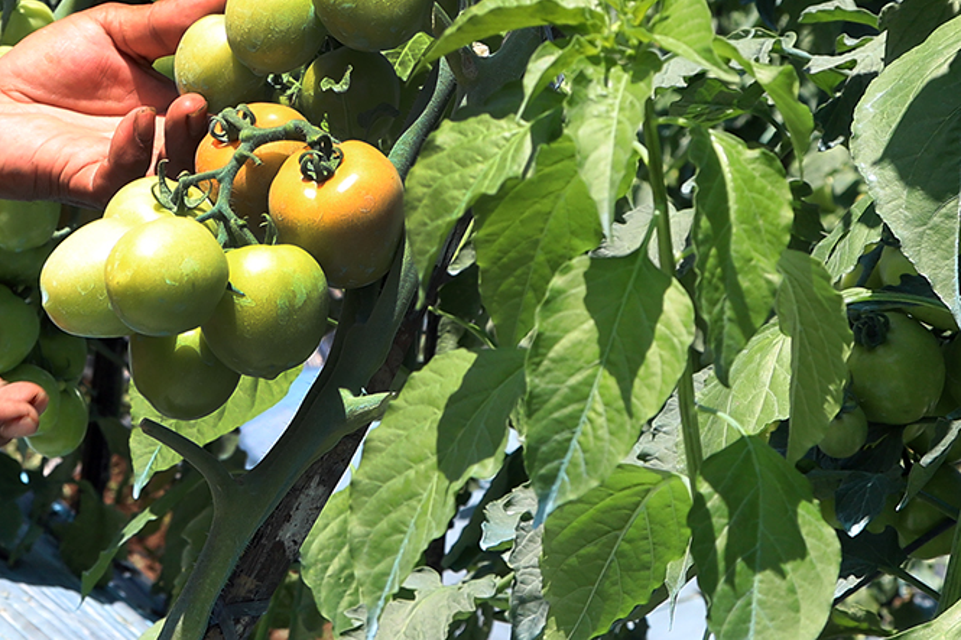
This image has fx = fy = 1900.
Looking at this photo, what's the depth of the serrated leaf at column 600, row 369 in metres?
Around 0.672 metres.
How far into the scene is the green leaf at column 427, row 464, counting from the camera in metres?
Around 0.719 metres.
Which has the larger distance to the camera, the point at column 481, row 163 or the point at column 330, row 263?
The point at column 330, row 263.
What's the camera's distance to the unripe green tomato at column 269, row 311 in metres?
Around 0.797 metres.
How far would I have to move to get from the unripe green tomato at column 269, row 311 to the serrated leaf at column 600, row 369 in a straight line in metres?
Around 0.170 metres.
